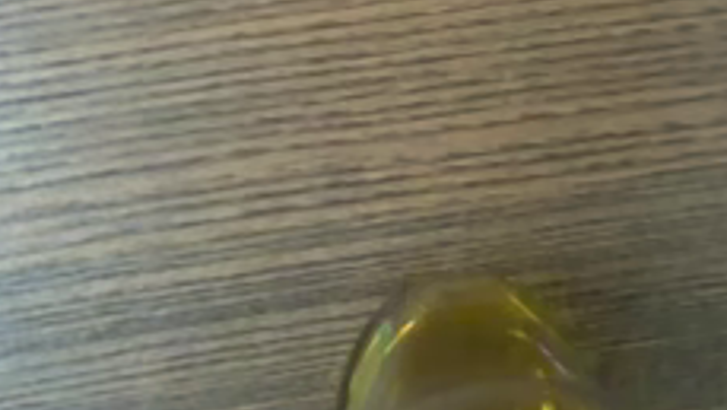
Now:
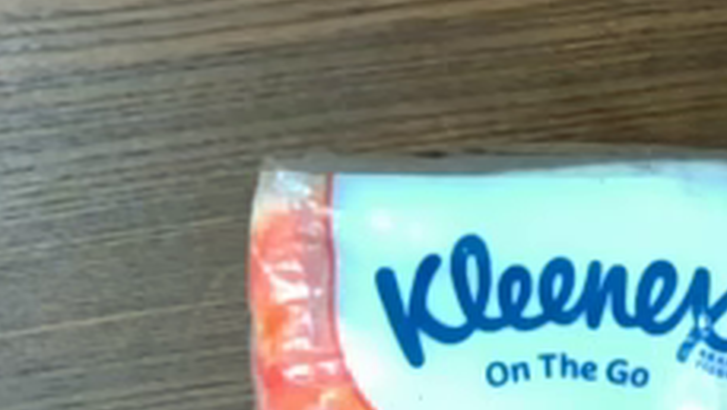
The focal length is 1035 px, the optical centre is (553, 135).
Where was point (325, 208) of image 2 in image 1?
moved
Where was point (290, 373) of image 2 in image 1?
moved
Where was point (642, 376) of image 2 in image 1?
out of view
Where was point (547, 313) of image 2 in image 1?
out of view
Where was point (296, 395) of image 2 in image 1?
moved
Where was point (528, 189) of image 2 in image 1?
moved
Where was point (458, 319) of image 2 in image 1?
out of view
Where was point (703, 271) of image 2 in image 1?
out of view
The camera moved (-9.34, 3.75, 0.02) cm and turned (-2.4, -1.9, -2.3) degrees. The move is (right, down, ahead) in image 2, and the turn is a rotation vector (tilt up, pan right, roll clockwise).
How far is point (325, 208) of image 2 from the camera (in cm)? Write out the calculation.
Match in image 1: it moved, so can't triangulate
Estimated depth ≈ 8.0 cm
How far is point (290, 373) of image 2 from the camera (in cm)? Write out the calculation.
Match in image 1: it moved, so can't triangulate
Estimated depth ≈ 7.9 cm
